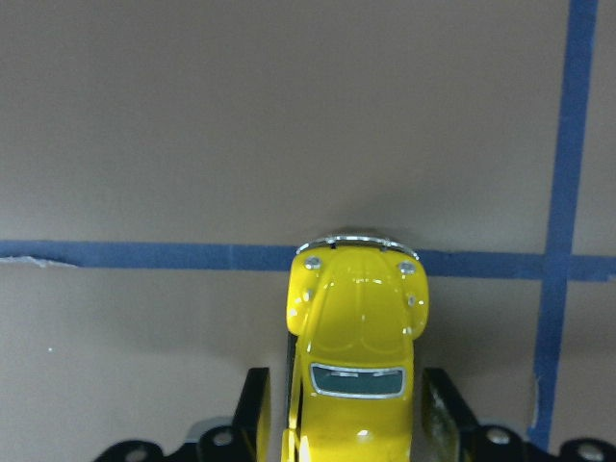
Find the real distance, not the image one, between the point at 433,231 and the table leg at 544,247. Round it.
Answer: There isn't a table leg in this view.
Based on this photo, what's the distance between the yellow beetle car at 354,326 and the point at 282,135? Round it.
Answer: They're about 7 cm apart.
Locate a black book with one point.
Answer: This photo doesn't show any black book.
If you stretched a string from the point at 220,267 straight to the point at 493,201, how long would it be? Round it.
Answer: 10 cm or so.
